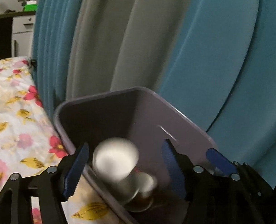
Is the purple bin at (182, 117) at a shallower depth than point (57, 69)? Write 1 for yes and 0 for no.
1
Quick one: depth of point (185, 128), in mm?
It's about 290 millimetres away.
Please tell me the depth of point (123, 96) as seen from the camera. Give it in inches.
11.2 inches, roughly.
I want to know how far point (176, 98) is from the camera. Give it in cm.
It's roughly 30.0 centimetres from the lens.
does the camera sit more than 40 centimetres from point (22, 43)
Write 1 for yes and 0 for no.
1
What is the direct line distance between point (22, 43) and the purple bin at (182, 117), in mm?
It comes to 1298 millimetres.
